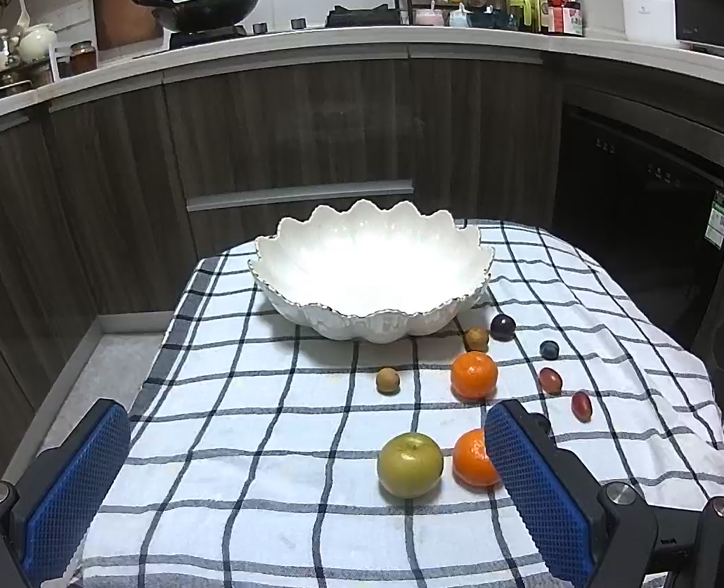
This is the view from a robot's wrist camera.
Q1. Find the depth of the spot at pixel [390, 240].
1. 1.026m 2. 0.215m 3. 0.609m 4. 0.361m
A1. 3

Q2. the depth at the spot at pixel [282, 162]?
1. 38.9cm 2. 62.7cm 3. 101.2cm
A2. 3

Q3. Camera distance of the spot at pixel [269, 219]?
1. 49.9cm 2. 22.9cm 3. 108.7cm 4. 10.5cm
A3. 3

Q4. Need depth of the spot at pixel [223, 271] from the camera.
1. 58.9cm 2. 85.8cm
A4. 1

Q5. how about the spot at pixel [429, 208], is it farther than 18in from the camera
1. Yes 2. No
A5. 1

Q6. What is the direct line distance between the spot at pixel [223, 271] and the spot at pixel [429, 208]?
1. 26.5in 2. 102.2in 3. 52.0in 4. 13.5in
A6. 1

